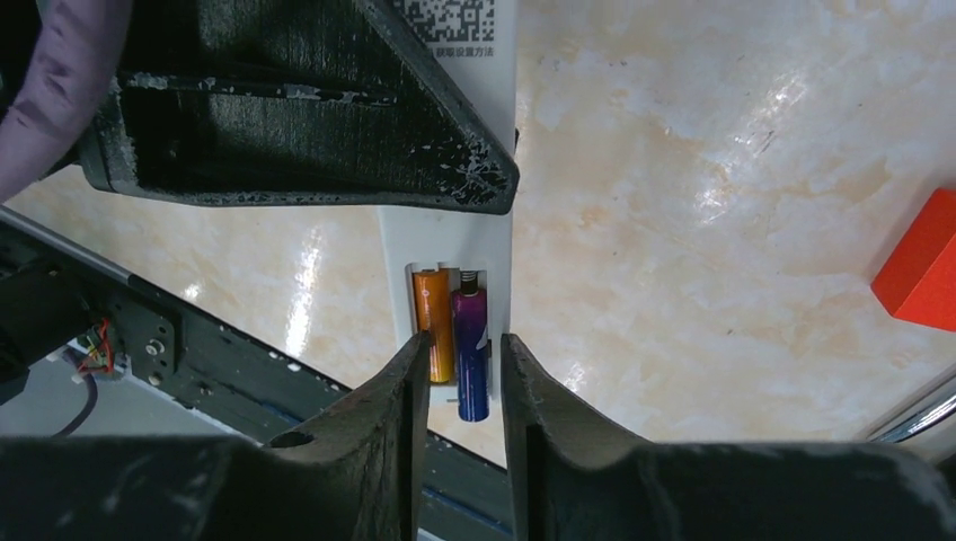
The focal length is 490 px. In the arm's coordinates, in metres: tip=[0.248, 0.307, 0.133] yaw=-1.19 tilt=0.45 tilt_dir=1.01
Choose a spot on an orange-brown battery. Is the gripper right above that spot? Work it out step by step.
Orange-brown battery: at (430, 281)
Going straight down, the gripper lands at: (465, 341)
Gap right in the image ≈ -0.009 m
Gap up in the image ≈ 0.022 m
Image right, in the arm's axes = (cos(yaw), sin(yaw)) = (cos(-1.19), sin(-1.19)) = (0.372, -0.928)
Image up, in the arm's axes = (-sin(yaw), cos(yaw)) = (0.928, 0.372)
Move = gap right × image right + gap up × image up = -0.009 × (0.372, -0.928) + 0.022 × (0.928, 0.372) = (0.017, 0.017) m
New position = tip + move = (0.248, 0.307) + (0.017, 0.017) = (0.265, 0.324) m
Length of the move = √(0.017² + 0.017²) = 0.024 m
Lined up (within 0.02 m)? 0.024 ≥ 0.02, so no
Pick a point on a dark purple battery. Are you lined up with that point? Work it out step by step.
Dark purple battery: at (469, 299)
Going straight down, the gripper lands at: (465, 341)
Gap right in the image ≈ 0.002 m
Gap up in the image ≈ 0.016 m
Image right, in the arm's axes = (cos(yaw), sin(yaw)) = (cos(-1.19), sin(-1.19)) = (0.372, -0.928)
Image up, in the arm's axes = (-sin(yaw), cos(yaw)) = (0.928, 0.372)
Move = gap right × image right + gap up × image up = 0.002 × (0.372, -0.928) + 0.016 × (0.928, 0.372) = (0.016, 0.004) m
New position = tip + move = (0.248, 0.307) + (0.016, 0.004) = (0.264, 0.311) m
Length of the move = √(0.016² + 0.004²) = 0.016 m
Lined up (within 0.02 m)? 0.016 < 0.02, so yes
